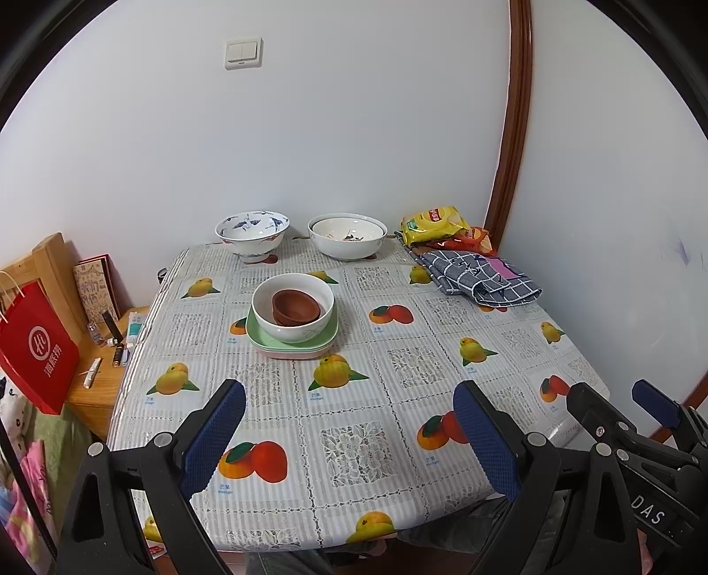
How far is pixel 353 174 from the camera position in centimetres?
67.6

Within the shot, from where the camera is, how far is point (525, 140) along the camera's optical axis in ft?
2.03

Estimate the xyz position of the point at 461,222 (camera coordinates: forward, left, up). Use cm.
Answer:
(66.7, -30.2, 23.1)

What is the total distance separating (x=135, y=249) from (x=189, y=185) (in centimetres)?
26.7

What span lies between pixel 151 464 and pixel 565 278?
87.1 cm

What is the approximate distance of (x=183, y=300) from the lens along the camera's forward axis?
483 mm

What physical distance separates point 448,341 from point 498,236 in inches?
23.94

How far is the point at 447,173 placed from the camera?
2.375 feet

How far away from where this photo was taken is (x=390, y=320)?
1.620ft

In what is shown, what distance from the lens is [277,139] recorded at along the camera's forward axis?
571 millimetres

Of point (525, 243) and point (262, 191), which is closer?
point (262, 191)

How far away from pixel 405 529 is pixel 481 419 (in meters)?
0.27

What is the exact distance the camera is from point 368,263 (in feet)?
2.10

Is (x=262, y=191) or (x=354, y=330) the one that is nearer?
(x=354, y=330)

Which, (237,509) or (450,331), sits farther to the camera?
(450,331)

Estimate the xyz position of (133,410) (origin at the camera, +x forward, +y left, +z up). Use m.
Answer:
(0.281, 0.312, -0.148)

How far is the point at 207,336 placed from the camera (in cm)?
41.7

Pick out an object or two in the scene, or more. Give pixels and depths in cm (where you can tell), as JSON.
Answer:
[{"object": "white bowl", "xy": [295, 333], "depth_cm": 36.7}, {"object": "pale green plate", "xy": [266, 341]}]
